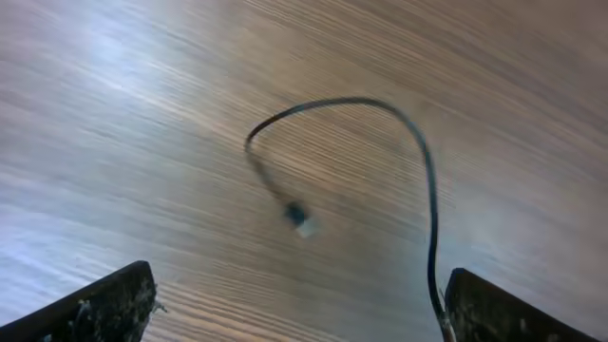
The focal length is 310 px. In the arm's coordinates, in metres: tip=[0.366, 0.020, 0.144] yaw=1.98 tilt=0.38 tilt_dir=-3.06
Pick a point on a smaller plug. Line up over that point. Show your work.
Smaller plug: pixel (296, 212)
Going straight down, the gripper lands at: (278, 195)
Offset right in the picture ≈ 0.016 m
Offset up in the picture ≈ -0.014 m
Picture right, in the arm's axes = (cos(yaw), sin(yaw)) = (cos(1.98), sin(1.98)) = (-0.398, 0.917)
Picture up, in the arm's axes = (-sin(yaw), cos(yaw)) = (-0.917, -0.398)
Move = offset right × picture right + offset up × picture up = 0.016 × (-0.398, 0.917) + (-0.014) × (-0.917, -0.398) = (0.006, 0.020) m
New position = tip + move = (0.366, 0.020) + (0.006, 0.020) = (0.372, 0.040) m
Length of the move = √(0.006² + 0.020²) = 0.021 m
Lined up to begin with (within 0.02 m)? 0.021 ≥ 0.02, so no
